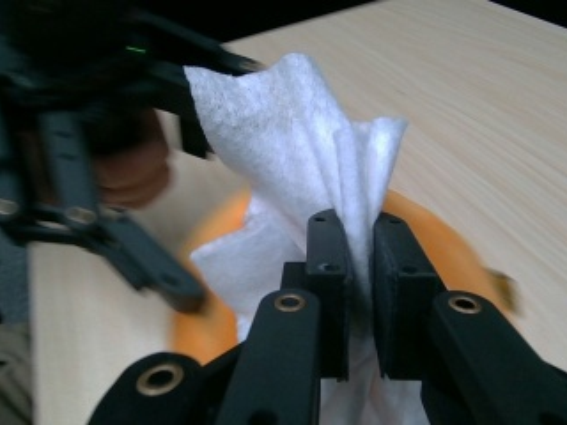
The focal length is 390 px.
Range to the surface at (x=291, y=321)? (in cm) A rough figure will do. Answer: approximately 6 centimeters
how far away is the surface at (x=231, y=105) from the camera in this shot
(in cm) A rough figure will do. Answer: approximately 10 centimeters
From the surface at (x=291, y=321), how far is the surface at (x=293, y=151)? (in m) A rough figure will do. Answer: approximately 0.06 meters
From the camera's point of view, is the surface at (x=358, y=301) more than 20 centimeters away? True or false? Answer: false
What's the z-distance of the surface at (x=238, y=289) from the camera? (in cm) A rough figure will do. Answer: approximately 11 centimeters
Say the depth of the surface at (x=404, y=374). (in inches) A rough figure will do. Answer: approximately 3 inches
